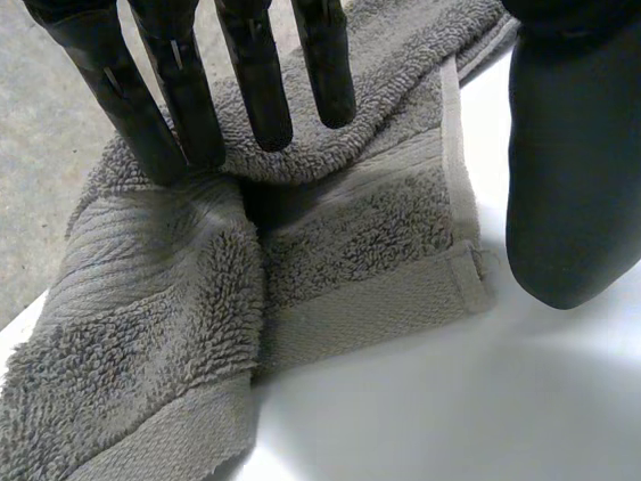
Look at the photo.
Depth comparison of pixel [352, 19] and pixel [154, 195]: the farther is pixel [352, 19].
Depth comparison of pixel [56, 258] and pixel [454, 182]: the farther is pixel [56, 258].
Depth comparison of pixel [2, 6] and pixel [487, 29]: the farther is pixel [2, 6].
